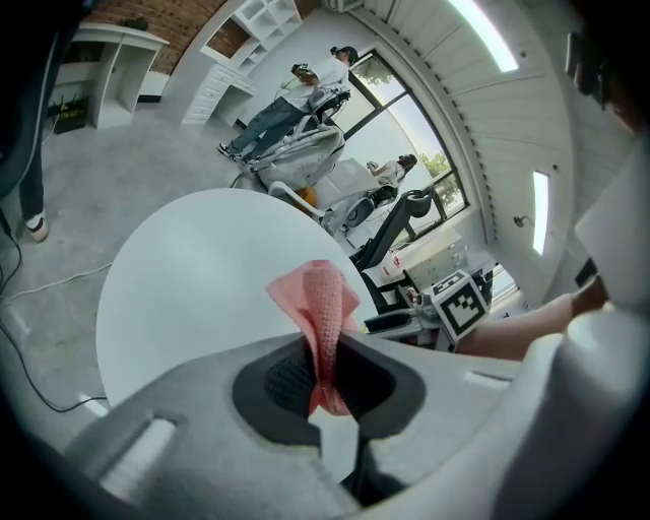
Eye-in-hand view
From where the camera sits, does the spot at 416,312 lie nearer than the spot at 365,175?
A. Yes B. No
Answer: A
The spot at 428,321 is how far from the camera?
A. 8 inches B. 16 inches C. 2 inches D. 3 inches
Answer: A
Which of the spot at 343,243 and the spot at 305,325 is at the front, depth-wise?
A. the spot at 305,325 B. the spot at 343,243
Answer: A
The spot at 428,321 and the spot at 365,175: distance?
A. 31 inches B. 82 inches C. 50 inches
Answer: A
